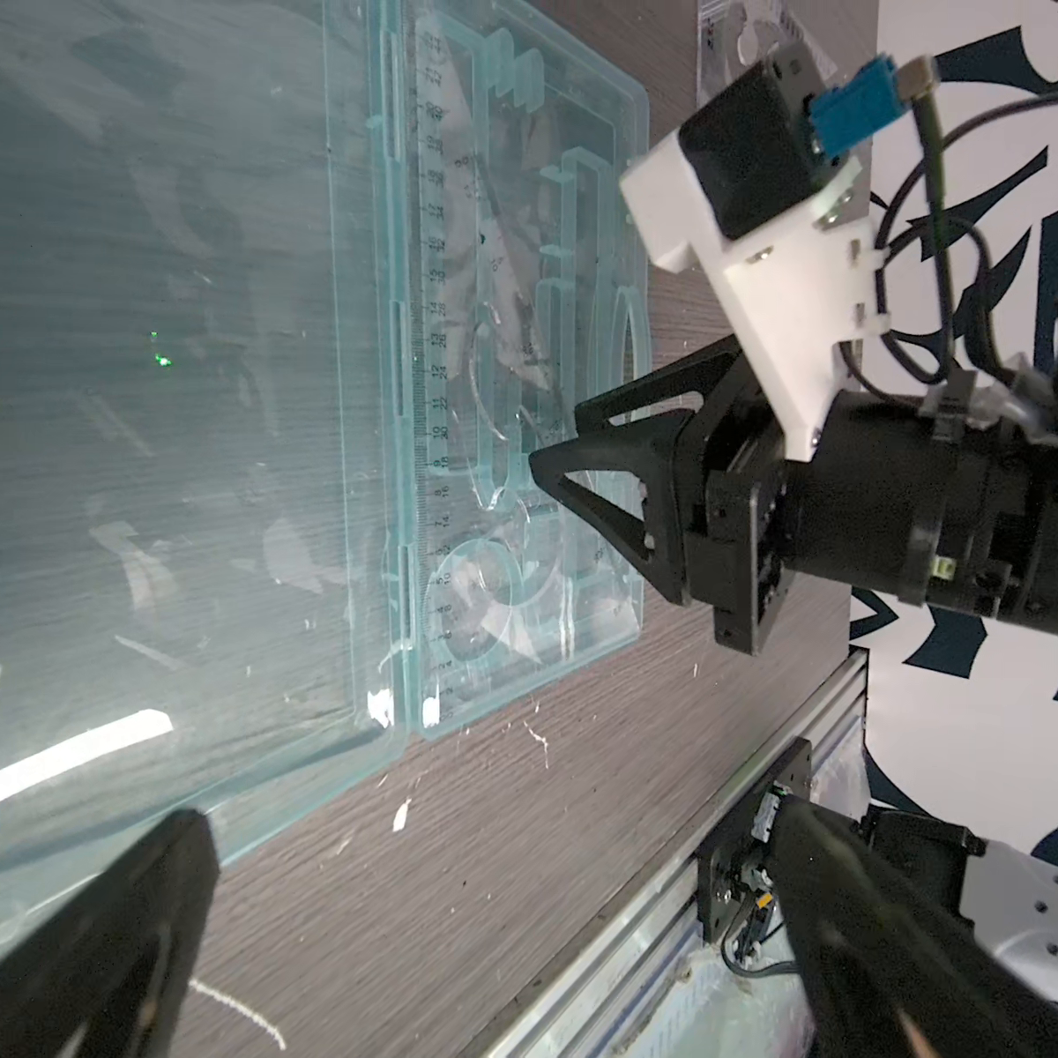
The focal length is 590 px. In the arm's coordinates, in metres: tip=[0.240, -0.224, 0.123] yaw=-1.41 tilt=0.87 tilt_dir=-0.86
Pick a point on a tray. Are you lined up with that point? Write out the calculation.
Tray: pixel (537, 276)
Going straight down, the gripper lands at: (214, 685)
Offset right in the image: about 0.139 m
Offset up in the image: about 0.137 m
Image right, in the arm's axes = (cos(yaw), sin(yaw)) = (cos(-1.41), sin(-1.41)) = (0.160, -0.987)
Image up, in the arm's axes = (-sin(yaw), cos(yaw)) = (0.987, 0.160)
Move = offset right * image right + offset up * image up = 0.139 * (0.160, -0.987) + 0.137 * (0.987, 0.160) = (0.157, -0.115) m
Goal = tip + move = (0.240, -0.224) + (0.157, -0.115) = (0.397, -0.339) m
Distance to move = sqrt(0.157^2 + (-0.115)^2) = 0.195 m
Lined up (within 0.02 m)? 0.195 >= 0.02, so no
